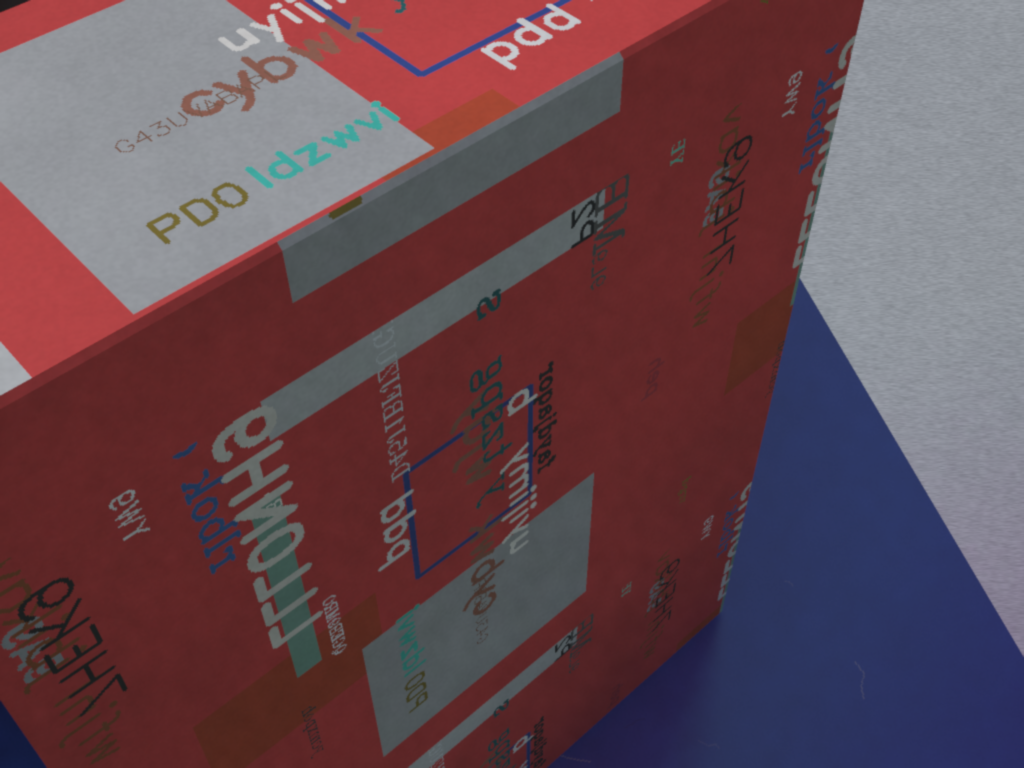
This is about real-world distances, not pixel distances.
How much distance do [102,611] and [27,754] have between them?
0.184m

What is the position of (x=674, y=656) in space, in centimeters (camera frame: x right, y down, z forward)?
(4.3, 7.1, 31.9)

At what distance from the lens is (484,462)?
0.621 feet

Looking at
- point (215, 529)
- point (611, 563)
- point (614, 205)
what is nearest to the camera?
point (215, 529)

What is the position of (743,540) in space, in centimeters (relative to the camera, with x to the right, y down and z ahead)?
(6.5, 4.4, 34.3)

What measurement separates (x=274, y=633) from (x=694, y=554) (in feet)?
0.439

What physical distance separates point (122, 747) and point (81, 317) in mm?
70

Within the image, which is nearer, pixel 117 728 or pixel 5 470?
pixel 5 470

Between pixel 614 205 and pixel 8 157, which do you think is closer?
pixel 8 157

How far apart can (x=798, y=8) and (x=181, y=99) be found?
0.293ft

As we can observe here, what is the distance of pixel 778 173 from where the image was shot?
20.3cm

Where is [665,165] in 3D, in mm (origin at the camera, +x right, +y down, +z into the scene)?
(22, -32, 177)

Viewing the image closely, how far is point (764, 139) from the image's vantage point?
0.634 ft

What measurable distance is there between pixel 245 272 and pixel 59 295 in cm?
1.9

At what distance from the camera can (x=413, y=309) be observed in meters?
0.154

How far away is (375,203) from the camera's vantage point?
0.452ft

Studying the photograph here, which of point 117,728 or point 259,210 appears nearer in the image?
point 259,210

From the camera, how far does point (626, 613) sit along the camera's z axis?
0.275 meters

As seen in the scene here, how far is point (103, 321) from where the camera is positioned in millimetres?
124

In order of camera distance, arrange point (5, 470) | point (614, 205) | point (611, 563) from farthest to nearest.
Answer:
point (611, 563) → point (614, 205) → point (5, 470)

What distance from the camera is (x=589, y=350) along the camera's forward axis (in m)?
0.192

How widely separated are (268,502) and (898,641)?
0.718ft

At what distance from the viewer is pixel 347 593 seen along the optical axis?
183 mm
